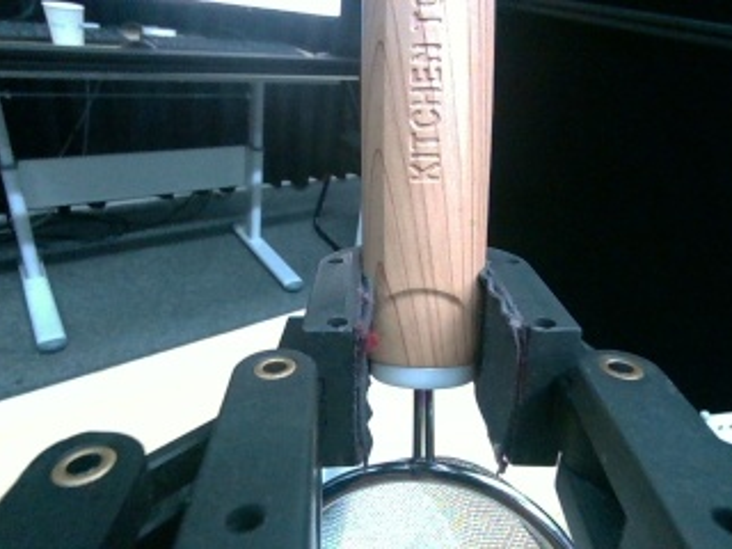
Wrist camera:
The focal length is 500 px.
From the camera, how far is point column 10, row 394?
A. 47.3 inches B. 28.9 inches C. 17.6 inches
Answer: A
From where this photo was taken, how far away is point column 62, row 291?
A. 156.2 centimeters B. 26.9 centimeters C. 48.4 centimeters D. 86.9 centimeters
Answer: A
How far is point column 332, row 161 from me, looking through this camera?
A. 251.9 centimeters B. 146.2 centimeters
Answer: A
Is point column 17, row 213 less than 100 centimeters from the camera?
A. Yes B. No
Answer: B
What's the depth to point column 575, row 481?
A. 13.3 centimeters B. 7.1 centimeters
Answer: B
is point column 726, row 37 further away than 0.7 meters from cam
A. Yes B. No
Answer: A
